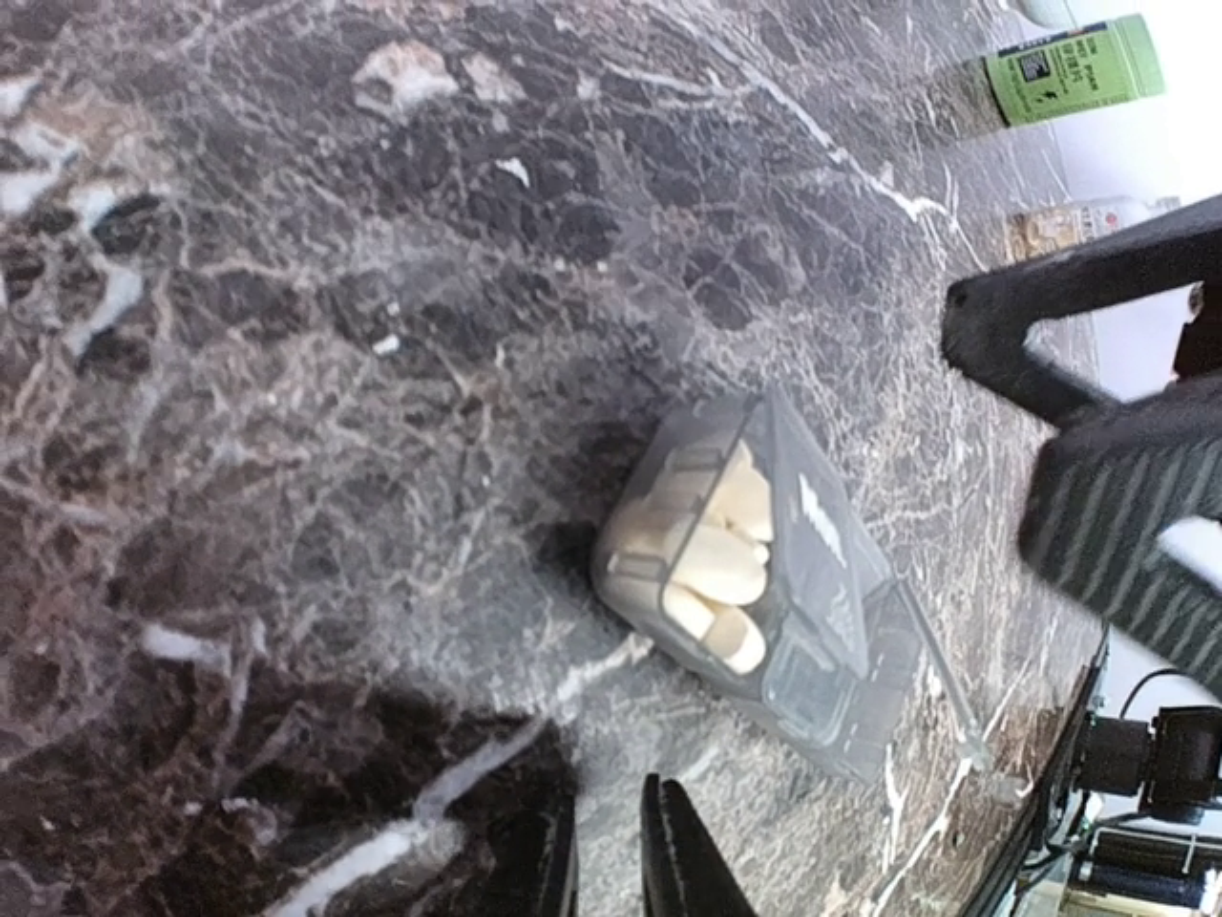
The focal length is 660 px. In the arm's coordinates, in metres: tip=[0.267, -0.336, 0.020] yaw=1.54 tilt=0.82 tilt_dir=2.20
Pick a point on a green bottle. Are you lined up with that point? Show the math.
Green bottle: pixel (1100, 65)
Going straight down, the gripper lands at: (577, 791)
Gap right in the picture ~ 0.302 m
Gap up in the picture ~ 0.271 m
Picture right, in the arm's axes = (cos(yaw), sin(yaw)) = (cos(1.54), sin(1.54)) = (0.031, 1.000)
Picture up, in the arm's axes = (-sin(yaw), cos(yaw)) = (-1.000, 0.031)
Move = gap right * picture right + gap up * picture up = 0.302 * (0.031, 1.000) + 0.271 * (-1.000, 0.031) = (-0.262, 0.310) m
Goal = tip + move = (0.267, -0.336) + (-0.262, 0.310) = (0.005, -0.026) m
Distance to move = sqrt((-0.262)**2 + 0.310**2) = 0.406 m
Lined up (within 0.02 m)? 0.406 >= 0.02, so no
